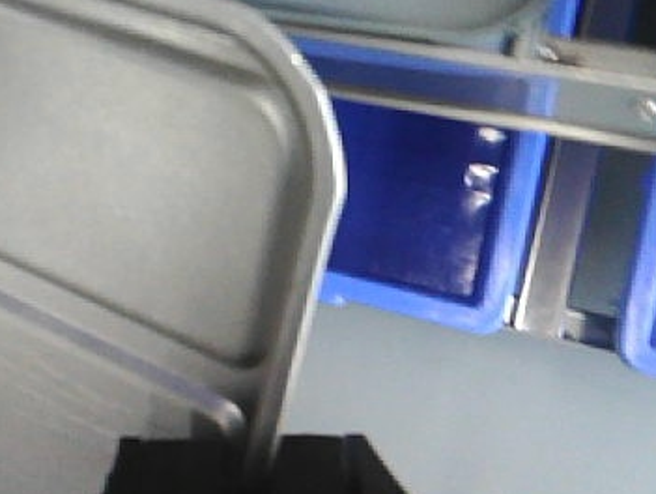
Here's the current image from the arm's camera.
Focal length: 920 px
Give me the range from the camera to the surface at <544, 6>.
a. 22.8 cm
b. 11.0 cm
a
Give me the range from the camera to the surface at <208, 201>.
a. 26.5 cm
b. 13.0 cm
b
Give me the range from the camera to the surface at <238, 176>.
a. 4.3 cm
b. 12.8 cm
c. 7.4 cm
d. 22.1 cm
b
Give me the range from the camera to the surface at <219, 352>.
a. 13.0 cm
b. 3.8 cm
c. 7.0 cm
a
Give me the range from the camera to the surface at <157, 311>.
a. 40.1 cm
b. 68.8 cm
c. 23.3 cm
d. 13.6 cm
d
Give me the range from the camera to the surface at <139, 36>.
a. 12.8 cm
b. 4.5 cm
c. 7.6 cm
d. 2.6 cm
a
